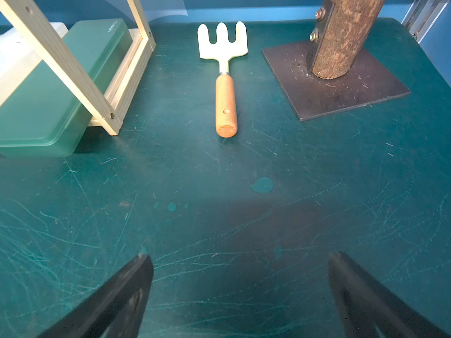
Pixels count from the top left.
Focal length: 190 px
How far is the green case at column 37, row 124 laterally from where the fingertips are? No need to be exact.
Something like 7 inches left.
